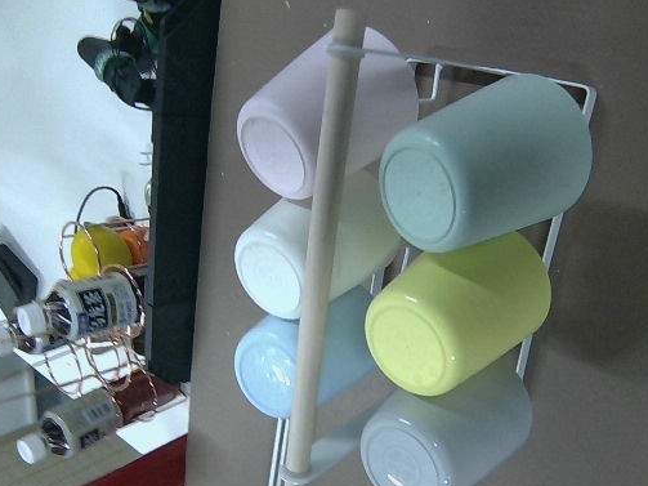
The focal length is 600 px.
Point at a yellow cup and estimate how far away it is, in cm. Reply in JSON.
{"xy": [457, 319], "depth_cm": 27.2}
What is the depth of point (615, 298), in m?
0.382
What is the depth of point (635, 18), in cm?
32.5
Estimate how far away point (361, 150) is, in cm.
30.8
